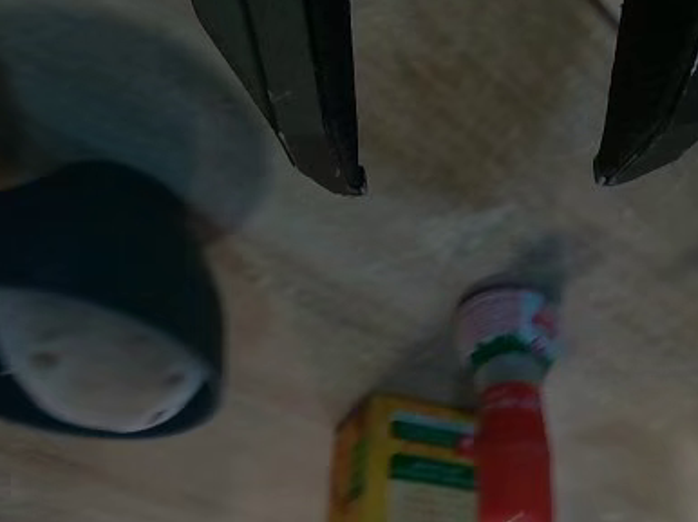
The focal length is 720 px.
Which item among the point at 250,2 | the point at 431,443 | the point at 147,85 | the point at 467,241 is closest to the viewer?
the point at 250,2

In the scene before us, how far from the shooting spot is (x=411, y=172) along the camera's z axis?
23.7cm

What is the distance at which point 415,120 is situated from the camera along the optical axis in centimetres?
21.9

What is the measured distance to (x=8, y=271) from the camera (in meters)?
0.19

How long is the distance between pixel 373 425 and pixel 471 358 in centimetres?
9.5

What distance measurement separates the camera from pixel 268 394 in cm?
38.3

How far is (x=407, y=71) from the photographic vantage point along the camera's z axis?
20.4cm

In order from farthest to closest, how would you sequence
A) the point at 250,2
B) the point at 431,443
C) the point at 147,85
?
the point at 431,443, the point at 147,85, the point at 250,2

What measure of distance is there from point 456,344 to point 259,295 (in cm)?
9.1

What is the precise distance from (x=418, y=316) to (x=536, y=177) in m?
0.10

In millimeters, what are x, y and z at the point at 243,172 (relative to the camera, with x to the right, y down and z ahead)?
(-35, -29, 245)

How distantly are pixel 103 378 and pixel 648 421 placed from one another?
282 mm

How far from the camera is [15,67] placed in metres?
0.22

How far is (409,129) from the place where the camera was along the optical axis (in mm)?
221

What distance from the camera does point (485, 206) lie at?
9.73 inches

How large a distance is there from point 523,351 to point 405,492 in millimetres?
111

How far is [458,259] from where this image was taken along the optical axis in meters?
0.27

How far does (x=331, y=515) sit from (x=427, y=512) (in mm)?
61

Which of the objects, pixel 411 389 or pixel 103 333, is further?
pixel 411 389

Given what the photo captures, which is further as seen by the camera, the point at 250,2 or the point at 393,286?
the point at 393,286

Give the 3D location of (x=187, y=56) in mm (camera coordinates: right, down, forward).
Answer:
(-45, -57, 208)

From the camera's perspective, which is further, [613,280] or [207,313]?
[613,280]

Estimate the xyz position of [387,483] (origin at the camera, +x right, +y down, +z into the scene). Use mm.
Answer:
(19, 106, 341)
